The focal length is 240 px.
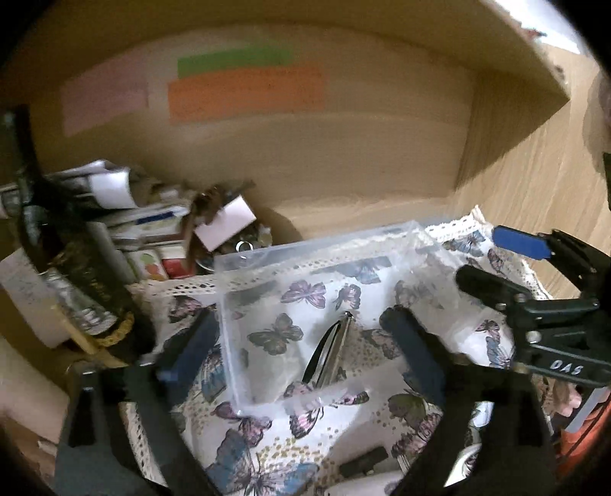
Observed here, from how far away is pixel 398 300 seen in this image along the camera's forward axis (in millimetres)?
282

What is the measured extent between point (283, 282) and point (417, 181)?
0.315 metres

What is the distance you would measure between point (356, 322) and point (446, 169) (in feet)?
1.211

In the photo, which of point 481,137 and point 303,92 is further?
point 481,137

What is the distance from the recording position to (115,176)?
0.487 feet

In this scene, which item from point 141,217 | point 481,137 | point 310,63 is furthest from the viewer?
point 481,137

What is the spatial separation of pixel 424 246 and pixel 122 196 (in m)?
0.347

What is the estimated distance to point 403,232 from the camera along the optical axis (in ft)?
0.975

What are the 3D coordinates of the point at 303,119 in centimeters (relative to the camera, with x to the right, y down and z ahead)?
(-0.2, -17.1, 28.6)

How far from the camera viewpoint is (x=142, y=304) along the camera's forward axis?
228 mm

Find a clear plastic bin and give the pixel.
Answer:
(244,267)

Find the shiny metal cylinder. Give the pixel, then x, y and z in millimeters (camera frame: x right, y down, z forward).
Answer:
(332, 355), at (28, 112, 222)

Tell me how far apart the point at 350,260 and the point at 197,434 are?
29.5 cm

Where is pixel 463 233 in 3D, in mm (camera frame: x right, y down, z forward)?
(310, -26, 385)

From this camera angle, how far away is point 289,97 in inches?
10.27

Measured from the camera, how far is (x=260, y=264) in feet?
0.889

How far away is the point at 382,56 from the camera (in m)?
0.243

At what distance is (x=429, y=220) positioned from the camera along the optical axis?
0.416 meters

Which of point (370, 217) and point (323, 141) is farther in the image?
point (370, 217)
